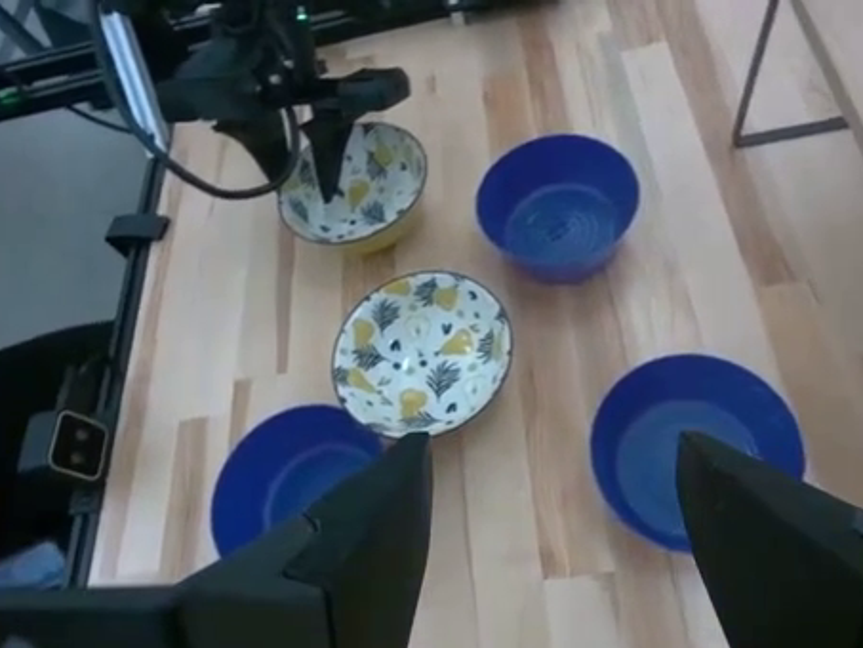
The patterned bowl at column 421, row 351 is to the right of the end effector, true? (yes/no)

No

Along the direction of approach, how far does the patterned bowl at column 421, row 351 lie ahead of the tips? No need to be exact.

12 inches

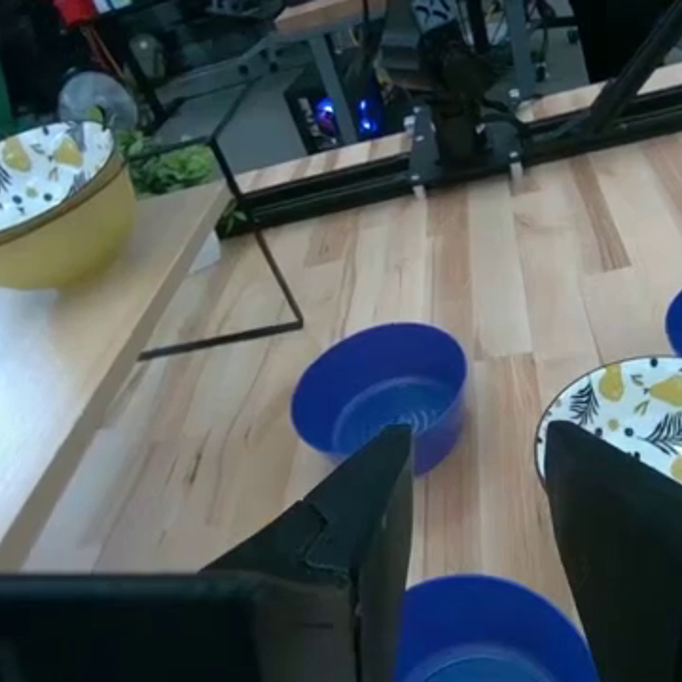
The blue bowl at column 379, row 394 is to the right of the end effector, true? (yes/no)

No

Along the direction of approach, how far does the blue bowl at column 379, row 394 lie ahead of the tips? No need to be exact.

13 inches

